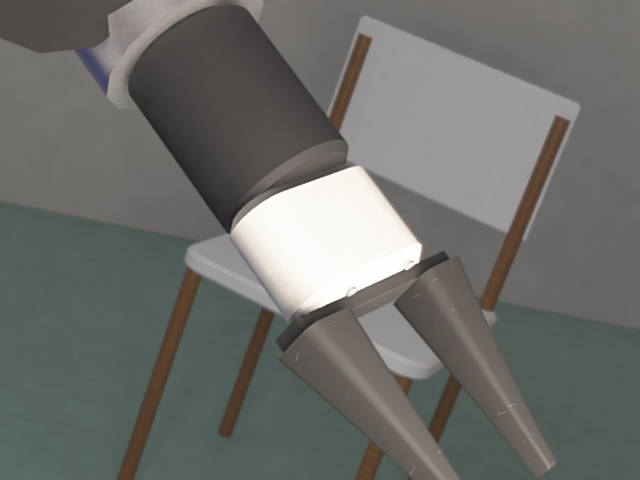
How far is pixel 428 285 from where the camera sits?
0.51m

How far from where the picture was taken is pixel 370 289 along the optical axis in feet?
1.61

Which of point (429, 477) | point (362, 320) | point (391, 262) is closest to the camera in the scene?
point (429, 477)

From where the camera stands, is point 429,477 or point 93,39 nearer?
point 429,477

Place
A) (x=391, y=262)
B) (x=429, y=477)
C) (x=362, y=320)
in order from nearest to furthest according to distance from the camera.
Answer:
(x=429, y=477), (x=391, y=262), (x=362, y=320)

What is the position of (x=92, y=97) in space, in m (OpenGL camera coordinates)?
(-0.570, 0.357, -3.308)

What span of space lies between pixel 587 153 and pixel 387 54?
168.9 centimetres

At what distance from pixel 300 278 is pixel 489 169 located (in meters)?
1.82

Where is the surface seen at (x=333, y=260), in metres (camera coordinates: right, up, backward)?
(0.005, -0.007, -0.479)

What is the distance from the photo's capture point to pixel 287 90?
50.0 cm

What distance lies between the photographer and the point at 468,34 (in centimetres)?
358.1

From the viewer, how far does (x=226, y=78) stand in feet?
1.62

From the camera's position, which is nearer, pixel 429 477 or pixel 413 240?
pixel 429 477

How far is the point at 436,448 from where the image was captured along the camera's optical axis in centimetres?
46.4

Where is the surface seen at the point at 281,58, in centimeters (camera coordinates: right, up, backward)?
(-1.5, 7.1, -51.5)

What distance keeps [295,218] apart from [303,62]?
9.871ft

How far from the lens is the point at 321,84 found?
11.476 feet

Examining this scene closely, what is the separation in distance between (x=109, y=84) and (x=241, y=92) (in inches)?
2.25

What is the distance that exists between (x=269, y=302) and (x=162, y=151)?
1.48m

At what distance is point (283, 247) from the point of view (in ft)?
1.57

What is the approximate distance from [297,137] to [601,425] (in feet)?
9.62

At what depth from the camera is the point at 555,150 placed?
2210mm
